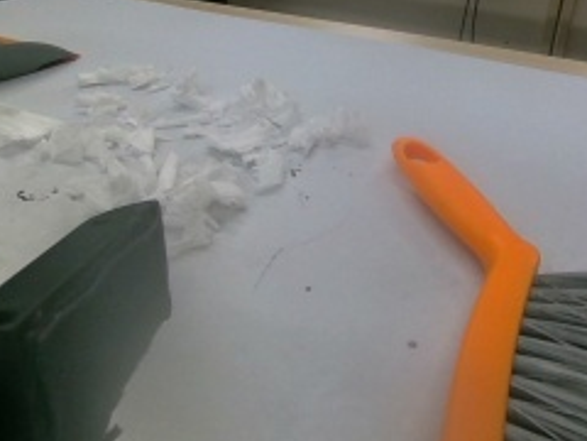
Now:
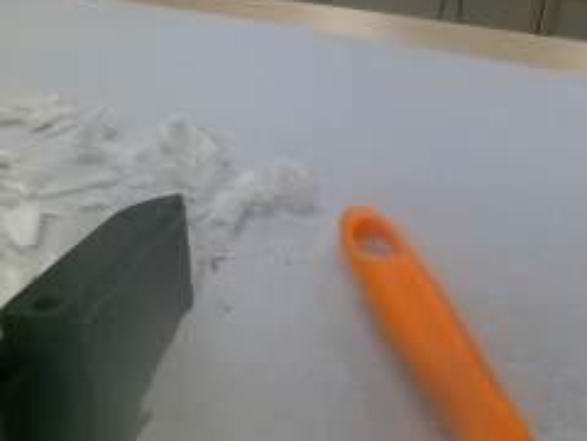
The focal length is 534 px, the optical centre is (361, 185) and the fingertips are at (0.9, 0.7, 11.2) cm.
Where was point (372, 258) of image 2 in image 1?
[420, 163]
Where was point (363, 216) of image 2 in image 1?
[410, 141]
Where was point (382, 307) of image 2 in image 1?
[427, 191]
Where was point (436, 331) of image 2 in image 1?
[470, 203]
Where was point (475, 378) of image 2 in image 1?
[500, 227]
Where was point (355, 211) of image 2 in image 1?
[404, 139]
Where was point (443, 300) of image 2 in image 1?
[475, 190]
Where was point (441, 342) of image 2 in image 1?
[474, 208]
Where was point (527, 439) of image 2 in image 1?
[538, 256]
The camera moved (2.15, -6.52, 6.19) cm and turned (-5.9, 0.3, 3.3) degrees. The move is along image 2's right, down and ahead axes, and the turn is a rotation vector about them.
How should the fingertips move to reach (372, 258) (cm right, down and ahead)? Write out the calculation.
Same point in image 1: (420, 163)
Lens distortion: small
Corrected for the turn = (420, 163) rotated by (5.9, -0.3, -3.3) degrees = (415, 104)
Shift in y = 104 - 258 = -154 px
Pixels from centre = 104 - 185 = -81 px
Depth = (focal length · move down - pixels from centre · move ahead) / shift = (534 · (-6.52) - (-81) · 6.19) / (-154) = (-3481.68 - (-501.39)) / (-154) = -2980.29 / (-154) = 19.4 cm
Right of the camera = (x - centre x) · depth / focal length = (372 - 361) · 19.4 / 534 = 0.4 cm
Down from the camera = (y - centre y) · depth / focal length = (258 - 185) · 19.4 / 534 = 2.7 cm
Offset = (right, down, depth) - fingertips = (0.4, 2.7, 19.4) - (0.9, 0.7, 11.2) = (-0.5, 2.0, 8.2) cm
Between the fingers? no
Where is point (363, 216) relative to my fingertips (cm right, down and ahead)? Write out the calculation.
Same point in image 1: (410, 141)
Lens distortion: small
Corrected for the turn = (410, 141) rotated by (5.9, -0.3, -3.3) degrees = (404, 82)
Shift in y = 82 - 216 = -134 px
Pixels from centre = 82 - 185 = -103 px
Depth = (focal length · move down - pixels from centre · move ahead) / shift = (534 · (-6.52) - (-103) · 6.19) / (-134) = (-3481.68 - (-637.57)) / (-134) = -2844.11 / (-134) = 21.2 cm
Right of the camera = (x - centre x) · depth / focal length = (363 - 361) · 21.2 / 534 = 0.1 cm
Down from the camera = (y - centre y) · depth / focal length = (216 - 185) · 21.2 / 534 = 1.2 cm
Offset = (right, down, depth) - fingertips = (0.1, 1.2, 21.2) - (0.9, 0.7, 11.2) = (-0.8, 0.5, 10.0) cm
Between the fingers? no
